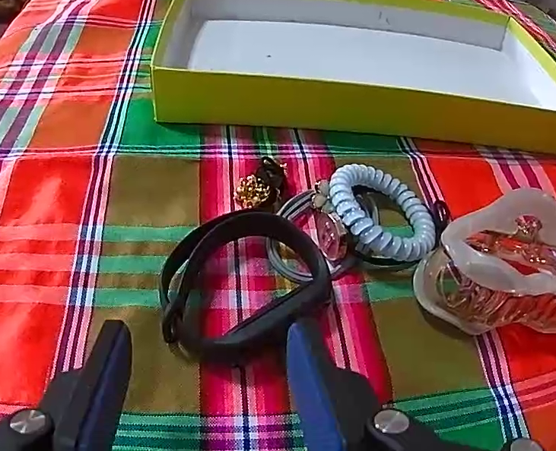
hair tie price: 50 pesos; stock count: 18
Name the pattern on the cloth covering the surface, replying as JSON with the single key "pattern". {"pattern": "plaid"}
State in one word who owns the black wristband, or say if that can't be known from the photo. Unknown
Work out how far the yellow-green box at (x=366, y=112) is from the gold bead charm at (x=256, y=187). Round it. 8cm
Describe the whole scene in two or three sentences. A black wristband, a pale blue coiled hair tie, a small gold-coloured charm and a few other small accessories lie on a colourful checked cloth. A clear plastic container with coiled items inside is on the right, and an open box with yellow-green sides is at the back. Two dark gripper fingers reach in from the bottom of the view.
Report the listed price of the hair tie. 50 pesos
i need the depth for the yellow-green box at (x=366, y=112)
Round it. 25cm
